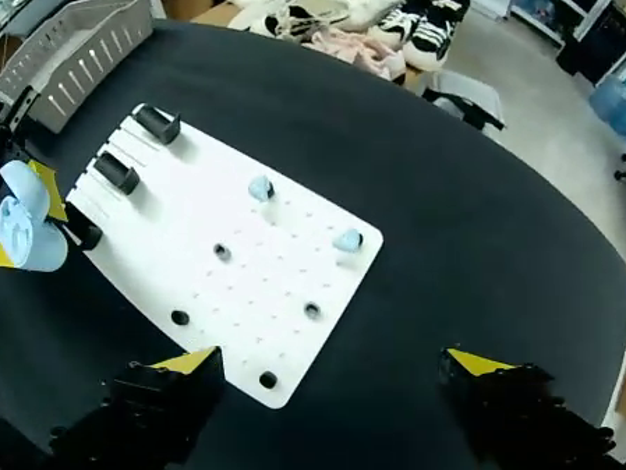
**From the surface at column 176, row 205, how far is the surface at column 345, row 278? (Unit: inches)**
roughly 6.0 inches

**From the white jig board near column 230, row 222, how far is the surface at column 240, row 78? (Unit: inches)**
roughly 6.9 inches

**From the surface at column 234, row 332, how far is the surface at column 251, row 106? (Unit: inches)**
roughly 8.4 inches

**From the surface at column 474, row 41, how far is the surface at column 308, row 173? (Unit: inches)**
roughly 83.7 inches

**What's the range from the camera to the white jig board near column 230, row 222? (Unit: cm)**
roughly 22.8 centimetres

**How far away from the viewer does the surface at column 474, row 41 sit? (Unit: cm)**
roughly 149.8 centimetres

